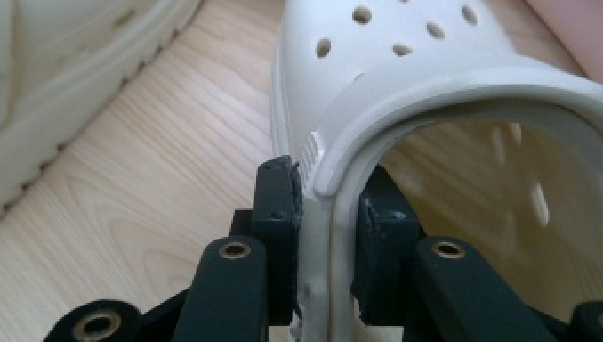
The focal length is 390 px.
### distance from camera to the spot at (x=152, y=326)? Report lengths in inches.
2.4in

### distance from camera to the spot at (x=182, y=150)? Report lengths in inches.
8.7in

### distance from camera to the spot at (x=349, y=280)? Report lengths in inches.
3.5in

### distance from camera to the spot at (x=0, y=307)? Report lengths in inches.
8.1in

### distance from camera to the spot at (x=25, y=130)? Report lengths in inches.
8.3in

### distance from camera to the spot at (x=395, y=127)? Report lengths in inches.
3.3in

